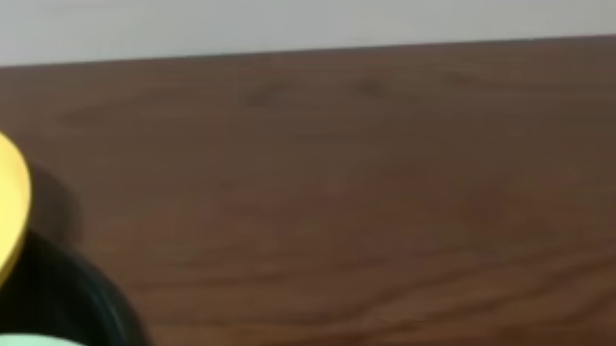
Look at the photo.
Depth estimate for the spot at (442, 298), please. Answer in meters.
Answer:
Roughly 0.354 meters
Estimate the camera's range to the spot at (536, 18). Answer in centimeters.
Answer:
Roughly 62.1 centimeters
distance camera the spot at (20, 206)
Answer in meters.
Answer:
Roughly 0.350 meters
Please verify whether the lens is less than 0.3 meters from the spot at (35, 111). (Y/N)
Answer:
N
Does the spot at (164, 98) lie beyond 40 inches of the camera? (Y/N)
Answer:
N
